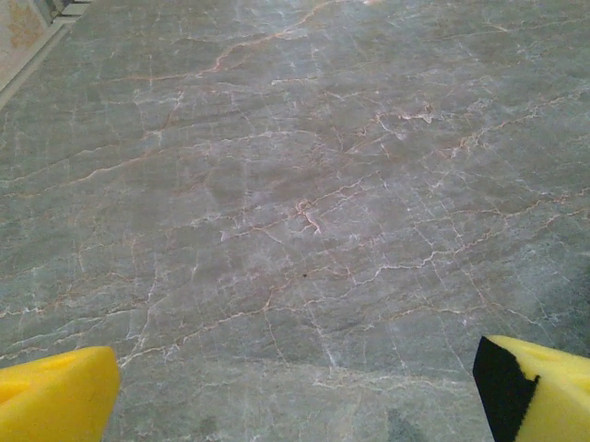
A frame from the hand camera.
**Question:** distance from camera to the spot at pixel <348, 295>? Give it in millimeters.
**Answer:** Somewhere near 165 mm.

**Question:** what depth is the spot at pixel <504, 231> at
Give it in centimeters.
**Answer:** Looks like 18.1 cm.

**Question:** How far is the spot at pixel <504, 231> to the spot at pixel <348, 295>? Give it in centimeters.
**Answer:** Estimated: 8.8 cm.

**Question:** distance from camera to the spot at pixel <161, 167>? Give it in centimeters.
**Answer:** I'd say 21.7 cm.

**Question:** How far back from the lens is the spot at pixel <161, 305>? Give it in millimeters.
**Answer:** I'd estimate 166 mm.

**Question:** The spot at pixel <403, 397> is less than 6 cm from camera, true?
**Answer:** No

